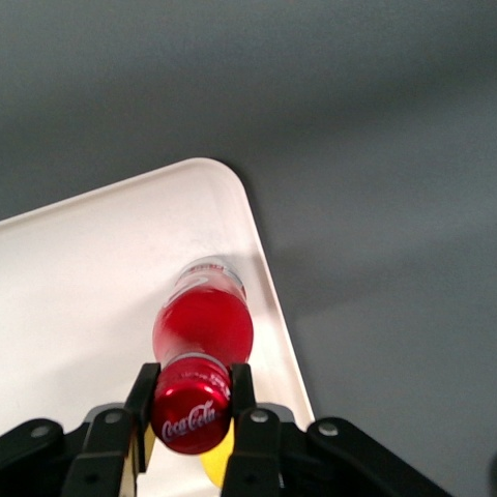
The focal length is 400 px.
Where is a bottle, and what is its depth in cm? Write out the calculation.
Pixel: (203, 326)
Edge pixels: (155, 354), (248, 356)
Size in the image = sqrt((248 - 155)^2 + (356 - 354)^2) = 93 px
Physical size ≈ 4.1 cm
Depth = focal length * physical size / size in the image = 400 * 4.1 / 93 = 17.6 cm
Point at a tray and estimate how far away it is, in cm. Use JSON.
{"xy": [17, 320], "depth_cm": 31.2}
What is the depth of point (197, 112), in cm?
29.7
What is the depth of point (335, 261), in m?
0.309
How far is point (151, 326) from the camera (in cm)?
31.2
